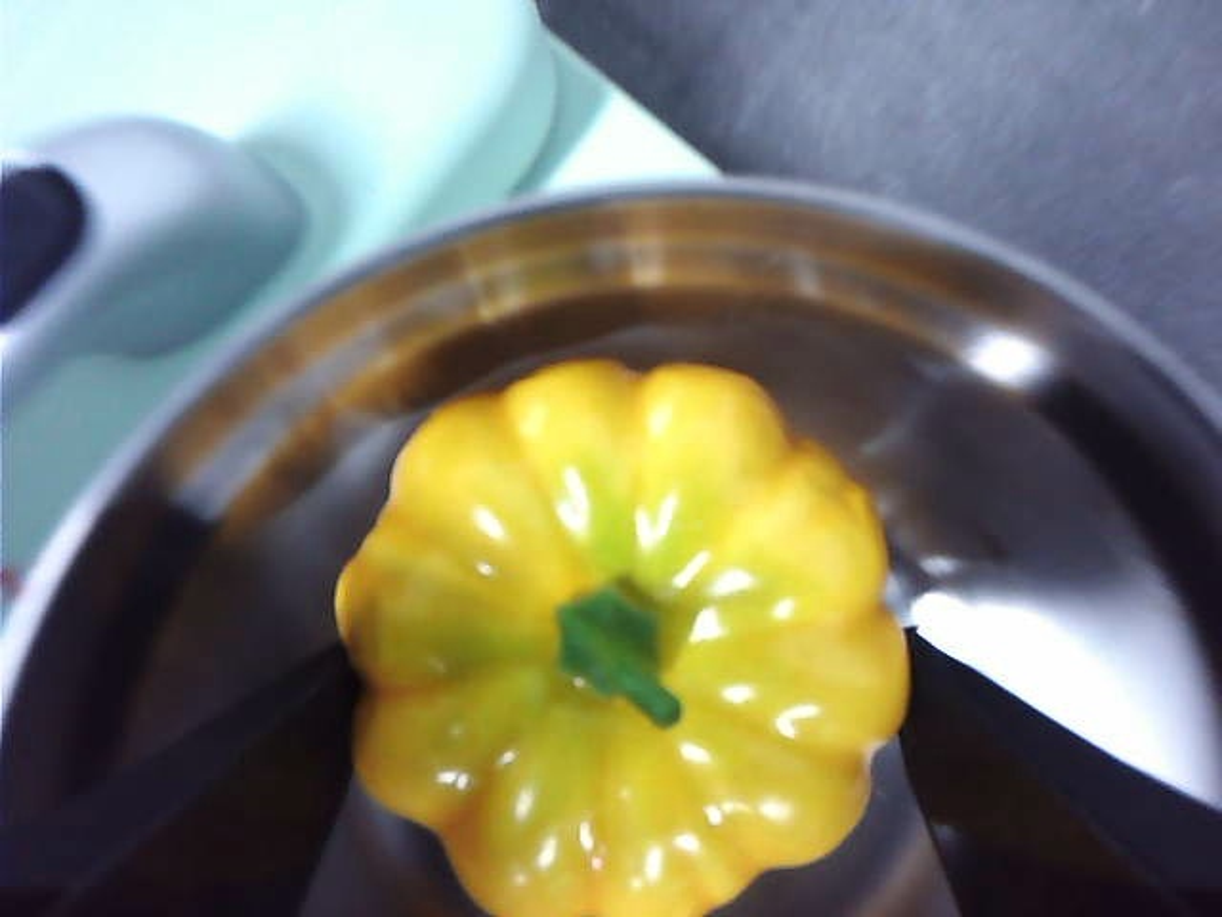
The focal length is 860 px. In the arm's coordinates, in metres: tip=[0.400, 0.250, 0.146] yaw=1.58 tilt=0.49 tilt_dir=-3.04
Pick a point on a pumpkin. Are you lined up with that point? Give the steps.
Pumpkin: pixel (623, 639)
Spot straight below the gripper: (632, 662)
Offset right in the picture ≈ 0.000 m
Offset up in the picture ≈ 0.005 m
Picture right, in the arm's axes = (cos(yaw), sin(yaw)) = (cos(1.58), sin(1.58)) = (-0.009, 1.000)
Picture up, in the arm's axes = (-sin(yaw), cos(yaw)) = (-1.000, -0.009)
Move = offset right · picture right + offset up · picture up = 0.000 · (-0.009, 1.000) + 0.005 · (-1.000, -0.009) = (-0.005, 0.000) m
Target = tip + move = (0.400, 0.250) + (-0.005, 0.000) = (0.395, 0.250) m
Distance to move = √((-0.005)² + 0.000²) = 0.005 m
Lined up (within 0.02 m)? 0.005 < 0.02, so yes
